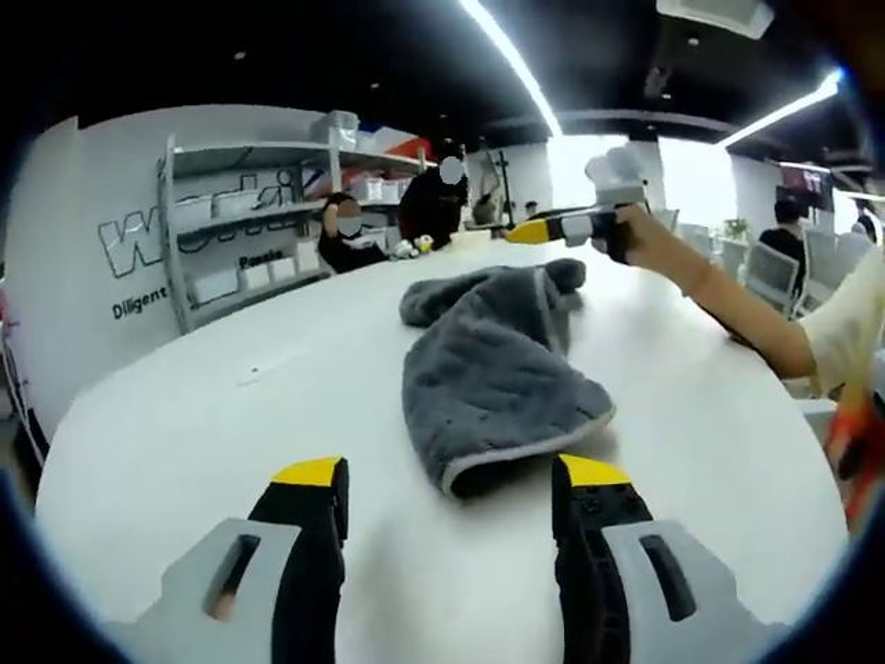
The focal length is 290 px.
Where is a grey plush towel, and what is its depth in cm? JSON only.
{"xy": [492, 393], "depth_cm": 16.9}
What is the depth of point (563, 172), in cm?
512.2
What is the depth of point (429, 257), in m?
1.252
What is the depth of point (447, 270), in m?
0.847
